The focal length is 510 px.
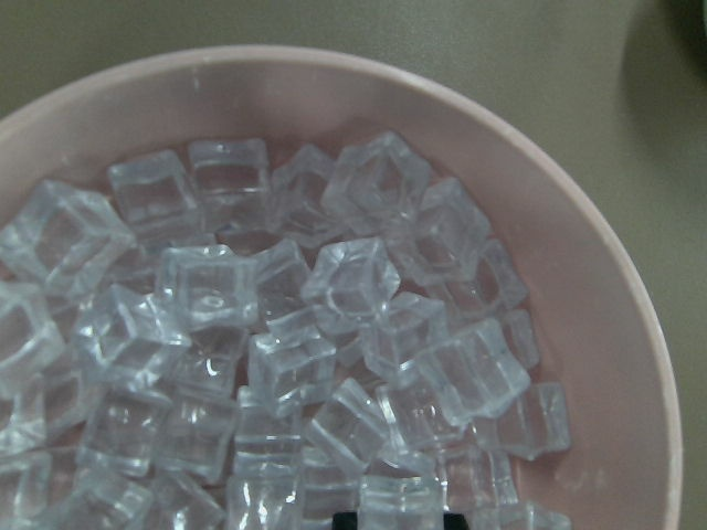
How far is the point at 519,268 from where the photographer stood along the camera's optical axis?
15.6cm

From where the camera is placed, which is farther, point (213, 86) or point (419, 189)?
point (419, 189)

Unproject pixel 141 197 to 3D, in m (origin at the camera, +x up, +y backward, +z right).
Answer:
(0.018, -0.142, -0.059)

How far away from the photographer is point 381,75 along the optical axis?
11.7 centimetres

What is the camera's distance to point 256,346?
0.157 meters

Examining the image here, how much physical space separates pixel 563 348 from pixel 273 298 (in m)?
0.090

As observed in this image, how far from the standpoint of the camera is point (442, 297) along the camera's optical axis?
153 millimetres

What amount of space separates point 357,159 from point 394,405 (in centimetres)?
7.6

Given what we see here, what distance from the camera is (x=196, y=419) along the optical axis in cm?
15.6

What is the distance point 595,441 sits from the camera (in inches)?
5.92

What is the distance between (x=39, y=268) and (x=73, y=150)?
3.3cm

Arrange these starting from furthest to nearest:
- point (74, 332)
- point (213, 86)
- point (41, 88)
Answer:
point (41, 88) → point (74, 332) → point (213, 86)

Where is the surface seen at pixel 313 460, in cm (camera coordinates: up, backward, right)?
(-6.2, -16.0, -1.3)

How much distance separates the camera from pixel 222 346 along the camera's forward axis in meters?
0.156

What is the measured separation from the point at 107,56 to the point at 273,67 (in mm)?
123

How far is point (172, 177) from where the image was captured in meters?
0.145

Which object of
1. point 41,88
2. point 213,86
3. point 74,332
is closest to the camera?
point 213,86

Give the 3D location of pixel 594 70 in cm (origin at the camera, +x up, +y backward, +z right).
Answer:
(8.7, -23.1, 10.8)

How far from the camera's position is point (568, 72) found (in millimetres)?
229

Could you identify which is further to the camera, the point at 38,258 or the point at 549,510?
the point at 549,510

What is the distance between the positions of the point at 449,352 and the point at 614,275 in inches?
2.00

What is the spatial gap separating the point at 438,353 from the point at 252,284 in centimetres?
6.0

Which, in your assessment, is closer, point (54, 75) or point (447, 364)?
point (447, 364)
